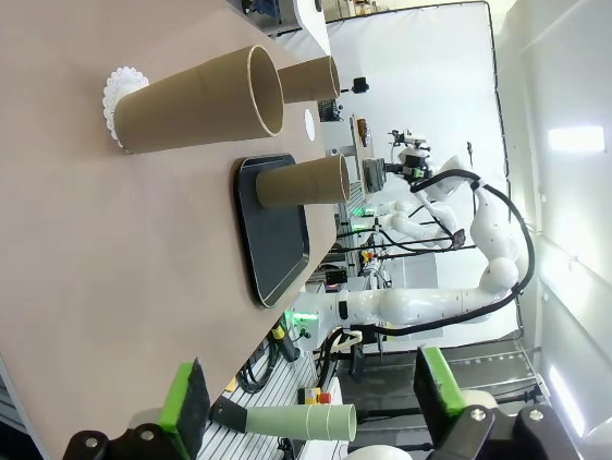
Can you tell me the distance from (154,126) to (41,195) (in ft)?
0.405

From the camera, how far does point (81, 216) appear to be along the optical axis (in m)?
0.309

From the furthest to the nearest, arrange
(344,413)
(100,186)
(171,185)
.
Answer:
(344,413) > (171,185) > (100,186)

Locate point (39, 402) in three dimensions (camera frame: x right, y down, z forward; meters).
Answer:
(-0.204, 0.132, 0.234)

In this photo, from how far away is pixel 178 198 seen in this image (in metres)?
0.472

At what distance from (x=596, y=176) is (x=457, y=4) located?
2.200 meters

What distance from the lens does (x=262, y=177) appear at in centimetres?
67.8

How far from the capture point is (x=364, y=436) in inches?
124.39

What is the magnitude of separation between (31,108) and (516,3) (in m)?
4.810

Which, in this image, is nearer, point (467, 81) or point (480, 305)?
point (480, 305)

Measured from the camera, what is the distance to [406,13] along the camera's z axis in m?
3.530

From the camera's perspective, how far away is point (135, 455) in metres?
0.086

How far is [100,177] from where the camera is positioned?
13.31 inches

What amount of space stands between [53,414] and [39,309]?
0.086 meters

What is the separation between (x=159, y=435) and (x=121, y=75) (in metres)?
0.387

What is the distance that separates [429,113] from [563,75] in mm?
1446

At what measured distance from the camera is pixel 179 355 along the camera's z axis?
0.435 metres

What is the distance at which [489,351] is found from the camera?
12.663 ft

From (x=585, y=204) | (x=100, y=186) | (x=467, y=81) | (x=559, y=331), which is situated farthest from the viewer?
(x=467, y=81)

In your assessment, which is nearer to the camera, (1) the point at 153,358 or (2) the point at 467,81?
(1) the point at 153,358

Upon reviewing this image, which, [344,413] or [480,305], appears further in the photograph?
[480,305]

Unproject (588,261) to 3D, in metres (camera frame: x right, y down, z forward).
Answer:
(2.423, 0.272, 2.784)

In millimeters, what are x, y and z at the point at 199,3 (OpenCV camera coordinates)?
(-174, -366, 554)
